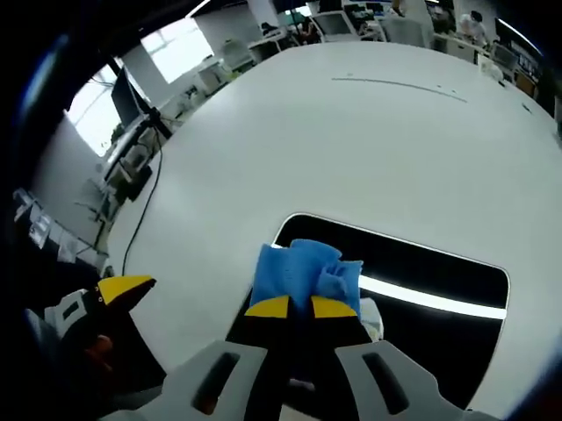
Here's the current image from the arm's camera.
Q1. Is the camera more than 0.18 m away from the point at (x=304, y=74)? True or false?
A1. True

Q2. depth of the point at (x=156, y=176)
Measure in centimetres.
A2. 34 cm

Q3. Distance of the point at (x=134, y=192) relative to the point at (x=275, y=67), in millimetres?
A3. 595 mm

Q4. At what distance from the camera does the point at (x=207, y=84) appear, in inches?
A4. 121 in

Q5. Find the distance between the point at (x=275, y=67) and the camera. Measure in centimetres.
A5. 50 cm

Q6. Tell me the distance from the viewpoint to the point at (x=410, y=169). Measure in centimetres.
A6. 16 cm

